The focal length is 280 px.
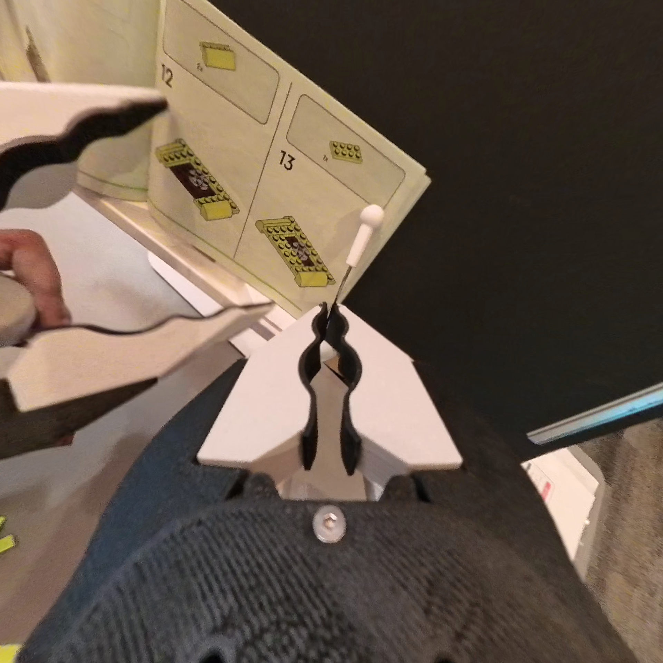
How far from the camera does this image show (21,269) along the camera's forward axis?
0.406ft

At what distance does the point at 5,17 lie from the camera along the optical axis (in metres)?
0.142

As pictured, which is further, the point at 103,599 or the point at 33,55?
the point at 33,55

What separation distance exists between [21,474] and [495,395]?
346 mm

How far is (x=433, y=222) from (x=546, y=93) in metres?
0.050

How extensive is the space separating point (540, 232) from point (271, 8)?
0.133m

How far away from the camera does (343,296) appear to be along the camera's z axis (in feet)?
0.504

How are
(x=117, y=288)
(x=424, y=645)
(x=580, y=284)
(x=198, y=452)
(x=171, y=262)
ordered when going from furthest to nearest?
(x=117, y=288) > (x=171, y=262) > (x=580, y=284) > (x=198, y=452) > (x=424, y=645)

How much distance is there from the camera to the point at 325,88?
111 mm

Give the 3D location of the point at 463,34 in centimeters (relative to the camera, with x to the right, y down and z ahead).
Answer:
(4.3, -9.6, 9.0)

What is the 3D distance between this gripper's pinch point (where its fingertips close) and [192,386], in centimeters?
19.6

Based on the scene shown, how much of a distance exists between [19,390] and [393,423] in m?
0.123

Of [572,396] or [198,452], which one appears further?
[572,396]

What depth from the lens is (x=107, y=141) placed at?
0.477 feet

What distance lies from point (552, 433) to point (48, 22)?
321mm

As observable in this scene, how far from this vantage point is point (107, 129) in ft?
0.368

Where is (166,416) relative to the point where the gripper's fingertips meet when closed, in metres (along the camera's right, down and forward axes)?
(-0.154, 0.093, 0.106)

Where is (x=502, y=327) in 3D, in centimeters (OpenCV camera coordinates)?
(8.2, -0.2, 13.3)

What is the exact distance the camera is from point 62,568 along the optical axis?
20.5 cm

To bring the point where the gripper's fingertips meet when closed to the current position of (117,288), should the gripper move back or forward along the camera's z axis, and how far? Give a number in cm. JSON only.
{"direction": "forward", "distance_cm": 13.4}

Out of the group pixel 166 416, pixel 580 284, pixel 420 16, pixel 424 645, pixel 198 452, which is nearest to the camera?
pixel 424 645

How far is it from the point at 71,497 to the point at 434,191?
1.082 feet

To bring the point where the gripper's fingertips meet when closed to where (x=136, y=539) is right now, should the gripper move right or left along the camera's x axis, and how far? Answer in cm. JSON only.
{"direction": "left", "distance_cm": 3.6}

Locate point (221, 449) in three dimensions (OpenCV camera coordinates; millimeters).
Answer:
(-26, 28, 66)

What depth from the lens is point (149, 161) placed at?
152 mm

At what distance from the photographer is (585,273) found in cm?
11.0

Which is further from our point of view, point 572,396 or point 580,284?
point 572,396
